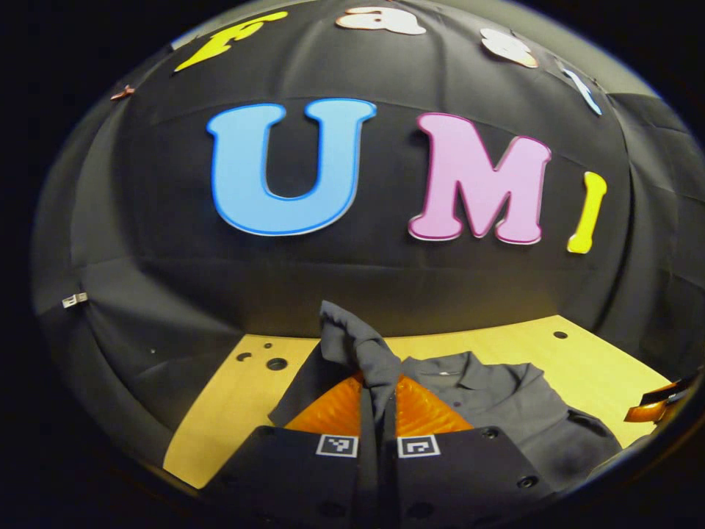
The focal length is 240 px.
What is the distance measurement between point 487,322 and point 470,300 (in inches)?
5.26

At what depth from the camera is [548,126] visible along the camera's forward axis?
29.8cm

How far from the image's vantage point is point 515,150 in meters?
0.361

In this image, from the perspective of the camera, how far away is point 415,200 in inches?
17.36

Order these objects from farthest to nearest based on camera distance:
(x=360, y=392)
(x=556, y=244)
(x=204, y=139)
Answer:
(x=556, y=244)
(x=204, y=139)
(x=360, y=392)

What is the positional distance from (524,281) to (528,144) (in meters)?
0.418

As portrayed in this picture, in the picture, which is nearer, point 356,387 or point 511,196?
point 356,387

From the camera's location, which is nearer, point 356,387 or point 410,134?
point 356,387

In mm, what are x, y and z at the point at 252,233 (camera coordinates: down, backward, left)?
(-73, -451, 208)

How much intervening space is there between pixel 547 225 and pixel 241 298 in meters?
0.814

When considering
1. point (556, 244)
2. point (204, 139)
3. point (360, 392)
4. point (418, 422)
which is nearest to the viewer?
point (418, 422)

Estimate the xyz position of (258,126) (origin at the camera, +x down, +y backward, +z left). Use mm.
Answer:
(-300, -352, 191)

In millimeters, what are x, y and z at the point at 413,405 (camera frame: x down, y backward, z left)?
(76, -90, -27)

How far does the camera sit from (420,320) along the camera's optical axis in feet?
1.967

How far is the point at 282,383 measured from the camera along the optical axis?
1.435 ft

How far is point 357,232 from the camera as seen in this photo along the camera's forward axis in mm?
472

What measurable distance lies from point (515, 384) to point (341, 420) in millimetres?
502

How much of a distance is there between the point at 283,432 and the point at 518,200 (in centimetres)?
57.6

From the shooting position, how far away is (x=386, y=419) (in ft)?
0.263

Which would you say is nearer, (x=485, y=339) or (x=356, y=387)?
(x=356, y=387)

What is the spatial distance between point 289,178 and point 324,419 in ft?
1.402

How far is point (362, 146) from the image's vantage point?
389 millimetres

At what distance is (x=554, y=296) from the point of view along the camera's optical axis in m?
0.571
